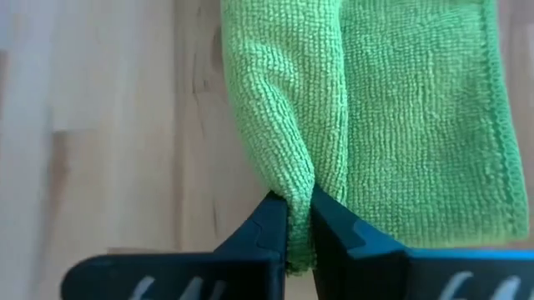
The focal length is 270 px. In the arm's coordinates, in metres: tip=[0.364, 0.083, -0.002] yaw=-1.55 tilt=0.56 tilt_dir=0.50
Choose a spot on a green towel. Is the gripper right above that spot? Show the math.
Green towel: at (365, 82)
Spot straight below the gripper: (301, 196)
Offset right in the picture ≈ 0.028 m
Offset up in the picture ≈ 0.048 m
Picture right, in the arm's axes = (cos(yaw), sin(yaw)) = (cos(-1.55), sin(-1.55)) = (0.021, -1.000)
Picture up, in the arm's axes = (-sin(yaw), cos(yaw)) = (1.000, 0.021)
Move = offset right × picture right + offset up × picture up = 0.028 × (0.021, -1.000) + 0.048 × (1.000, 0.021) = (0.049, -0.027) m
New position = tip + move = (0.364, 0.083) + (0.049, -0.027) = (0.413, 0.056) m
Length of the move = √(0.049² + (-0.027)²) = 0.056 m
Lined up (within 0.02 m)? 0.056 ≥ 0.02, so no
